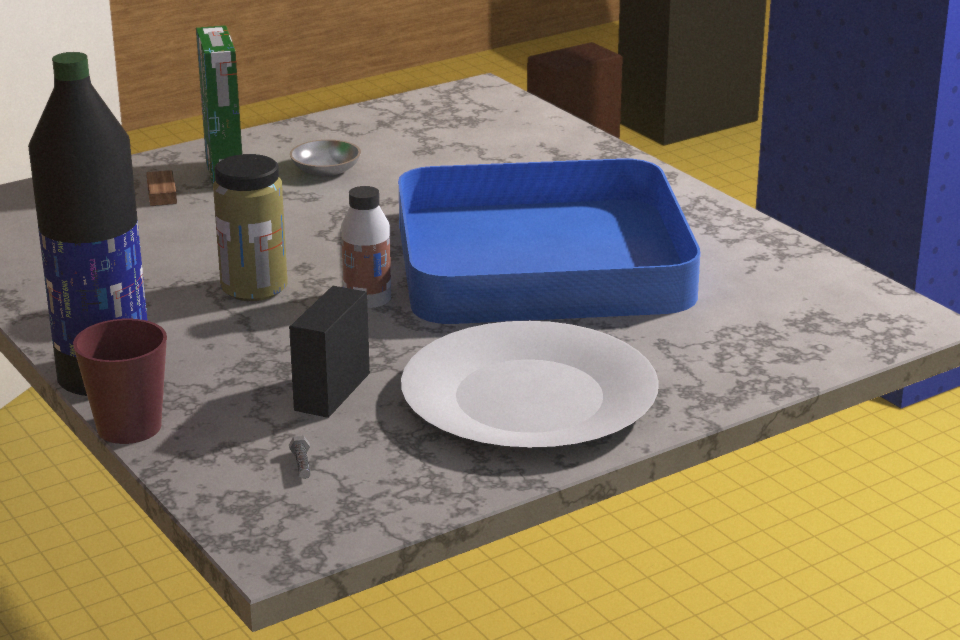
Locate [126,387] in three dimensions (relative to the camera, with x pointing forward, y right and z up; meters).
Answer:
(1.586, -0.304, -0.058)

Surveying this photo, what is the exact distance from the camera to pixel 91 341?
162.7cm

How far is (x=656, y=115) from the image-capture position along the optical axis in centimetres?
423.8

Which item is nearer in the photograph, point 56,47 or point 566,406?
point 566,406

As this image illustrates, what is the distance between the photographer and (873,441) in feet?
10.127

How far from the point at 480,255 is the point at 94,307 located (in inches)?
18.14

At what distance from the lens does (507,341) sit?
5.780 ft

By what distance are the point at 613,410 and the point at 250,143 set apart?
77.2cm

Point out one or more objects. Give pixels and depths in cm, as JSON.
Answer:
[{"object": "cup", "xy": [126, 382], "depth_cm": 158.3}]

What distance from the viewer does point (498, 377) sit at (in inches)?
67.55

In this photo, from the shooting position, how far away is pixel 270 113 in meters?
4.441

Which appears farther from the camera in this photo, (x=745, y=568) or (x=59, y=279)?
(x=745, y=568)

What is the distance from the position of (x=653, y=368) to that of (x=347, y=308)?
287mm

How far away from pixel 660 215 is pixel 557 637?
2.658ft

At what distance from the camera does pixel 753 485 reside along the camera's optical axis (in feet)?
9.734

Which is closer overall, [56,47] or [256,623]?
[256,623]

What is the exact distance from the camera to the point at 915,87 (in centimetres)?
295.0

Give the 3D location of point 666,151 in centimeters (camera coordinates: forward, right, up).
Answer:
(422.1, 42.6, 38.5)
